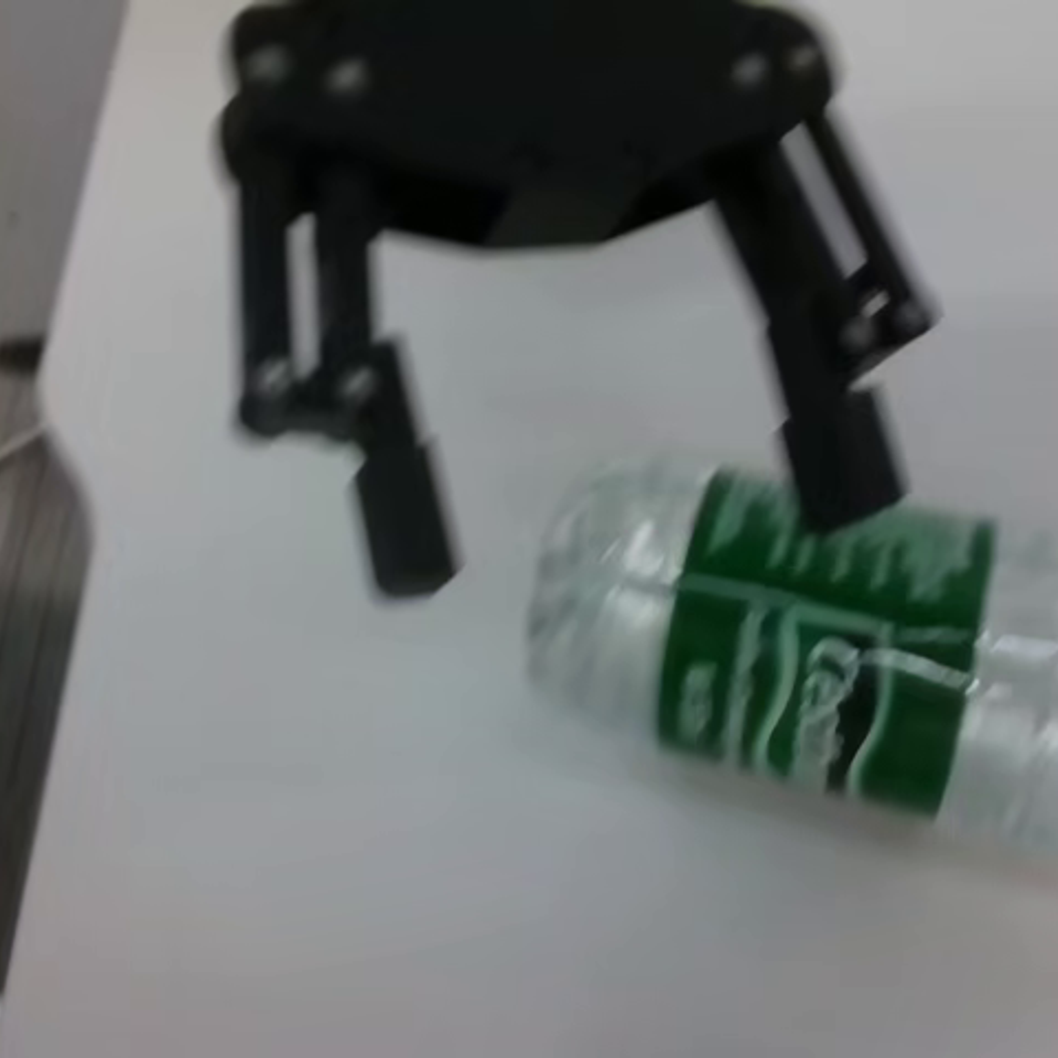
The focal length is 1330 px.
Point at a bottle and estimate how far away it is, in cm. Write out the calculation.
Pixel: (1026, 688)
Edge pixels: (875, 801), (935, 511)
Apparent size = √((935 - 875)² + (801 - 511)²) = 296 px
Real size ≈ 5.5 cm
Depth = focal length · real size / apparent size = 1330 · 5.5 / 296 = 24.7 cm
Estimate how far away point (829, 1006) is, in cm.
25.6
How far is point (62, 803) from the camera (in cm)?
29.7
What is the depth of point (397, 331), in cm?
36.1
